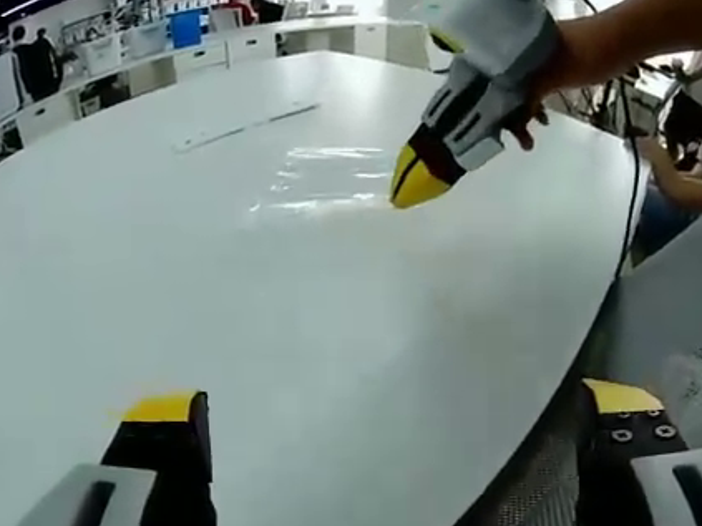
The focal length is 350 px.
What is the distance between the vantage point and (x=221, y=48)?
206.6 centimetres

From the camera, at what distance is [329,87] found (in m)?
0.795

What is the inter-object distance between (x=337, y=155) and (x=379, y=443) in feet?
1.283

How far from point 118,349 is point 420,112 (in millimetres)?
632

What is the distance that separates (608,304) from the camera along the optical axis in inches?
10.42

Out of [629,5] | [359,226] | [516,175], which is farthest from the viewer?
[516,175]

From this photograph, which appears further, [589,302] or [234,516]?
[589,302]

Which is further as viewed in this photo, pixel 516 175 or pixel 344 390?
pixel 516 175

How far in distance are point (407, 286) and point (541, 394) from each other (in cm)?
13.8

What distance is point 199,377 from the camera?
224mm

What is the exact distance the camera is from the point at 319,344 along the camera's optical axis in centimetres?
24.7

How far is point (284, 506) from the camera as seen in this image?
0.160 m

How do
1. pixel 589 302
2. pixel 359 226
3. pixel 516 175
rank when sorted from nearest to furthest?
pixel 589 302 → pixel 359 226 → pixel 516 175

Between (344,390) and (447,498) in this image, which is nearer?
(447,498)

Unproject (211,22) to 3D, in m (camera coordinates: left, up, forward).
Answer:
(1.589, 2.499, 2.903)

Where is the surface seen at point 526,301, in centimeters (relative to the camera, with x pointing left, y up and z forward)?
(-14.5, -3.4, 26.6)

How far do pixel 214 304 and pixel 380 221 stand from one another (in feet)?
0.600

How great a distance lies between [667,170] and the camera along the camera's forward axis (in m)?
0.503

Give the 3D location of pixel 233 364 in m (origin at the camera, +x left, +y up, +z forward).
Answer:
(0.084, -0.072, 0.233)

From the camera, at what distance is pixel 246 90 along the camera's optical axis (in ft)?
2.650

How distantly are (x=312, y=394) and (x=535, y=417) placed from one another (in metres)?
0.145

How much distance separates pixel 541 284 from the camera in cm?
28.0

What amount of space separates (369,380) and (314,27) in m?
3.130
